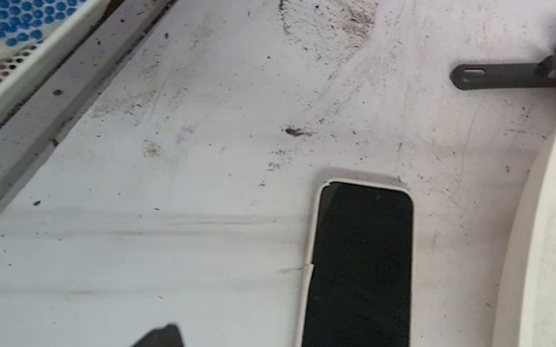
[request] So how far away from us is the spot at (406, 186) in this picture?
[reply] Depth: 34.1 cm.
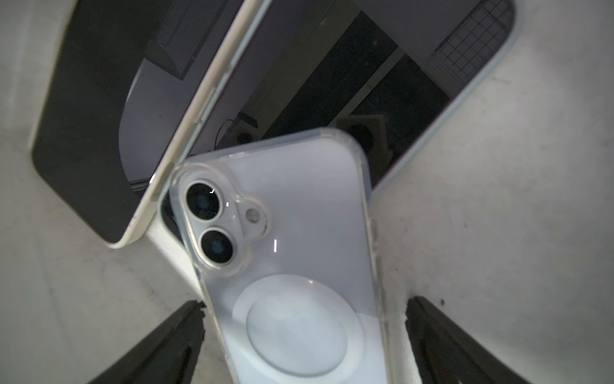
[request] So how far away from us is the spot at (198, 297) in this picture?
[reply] Depth: 12.2 cm.
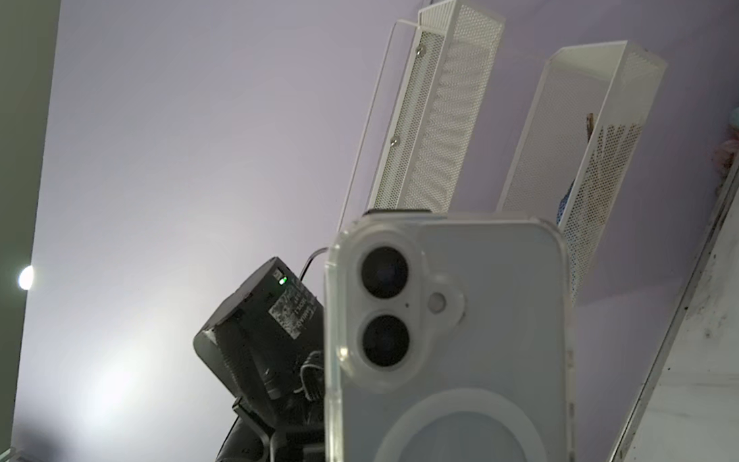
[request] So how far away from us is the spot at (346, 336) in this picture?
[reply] Depth: 9.2 cm.
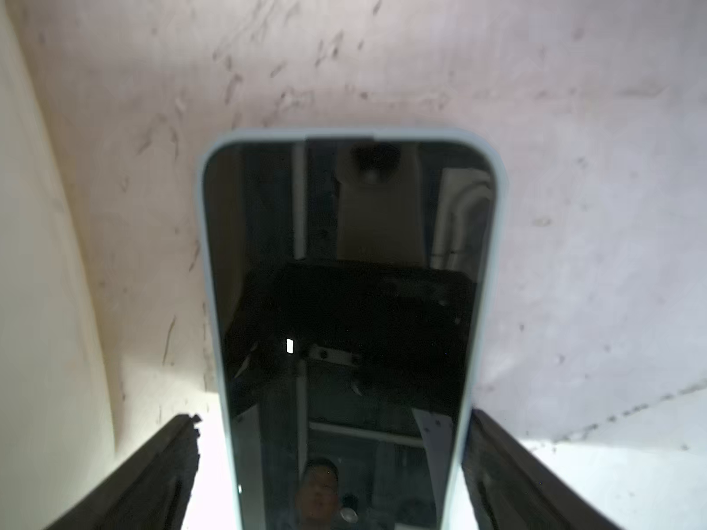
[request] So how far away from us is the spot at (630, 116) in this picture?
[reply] Depth: 7.3 cm.
